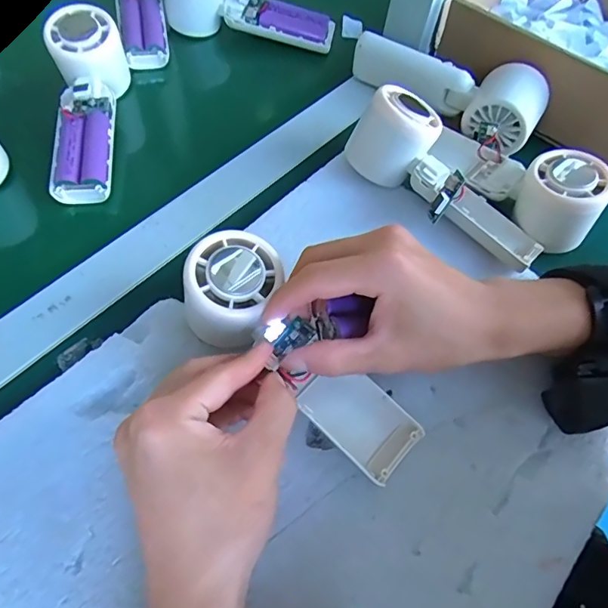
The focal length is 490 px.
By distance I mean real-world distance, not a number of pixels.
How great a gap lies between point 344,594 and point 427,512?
6.2 cm

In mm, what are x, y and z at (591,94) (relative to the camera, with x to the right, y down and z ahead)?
(237, -173, 405)

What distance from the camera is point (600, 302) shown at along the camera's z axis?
0.270 metres

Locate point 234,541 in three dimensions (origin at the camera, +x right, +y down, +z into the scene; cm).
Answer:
(-2.8, 9.6, 19.7)

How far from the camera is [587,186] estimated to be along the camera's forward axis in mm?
330

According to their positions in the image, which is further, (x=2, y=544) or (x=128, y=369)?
(x=128, y=369)

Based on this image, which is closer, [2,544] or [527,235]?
[2,544]

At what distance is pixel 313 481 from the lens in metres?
0.275

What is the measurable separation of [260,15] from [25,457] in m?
0.425

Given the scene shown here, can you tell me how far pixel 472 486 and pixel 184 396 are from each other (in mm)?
173

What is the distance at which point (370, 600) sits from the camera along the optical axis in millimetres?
248

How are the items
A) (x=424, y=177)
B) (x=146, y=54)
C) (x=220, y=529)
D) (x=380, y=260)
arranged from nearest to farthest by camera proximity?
(x=220, y=529), (x=380, y=260), (x=424, y=177), (x=146, y=54)

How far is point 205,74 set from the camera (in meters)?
0.521

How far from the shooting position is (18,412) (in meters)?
0.276

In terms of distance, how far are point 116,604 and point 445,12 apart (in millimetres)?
490

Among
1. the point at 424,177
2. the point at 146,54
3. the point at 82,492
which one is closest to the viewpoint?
the point at 82,492

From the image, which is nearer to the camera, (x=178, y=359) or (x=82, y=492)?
(x=82, y=492)

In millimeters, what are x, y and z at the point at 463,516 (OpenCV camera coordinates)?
(88, 118, 271)

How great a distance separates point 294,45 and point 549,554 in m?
0.465

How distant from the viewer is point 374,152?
363 millimetres

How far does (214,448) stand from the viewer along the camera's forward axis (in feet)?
0.684

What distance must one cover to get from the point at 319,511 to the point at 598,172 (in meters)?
0.289

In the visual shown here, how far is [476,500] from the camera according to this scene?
0.276m
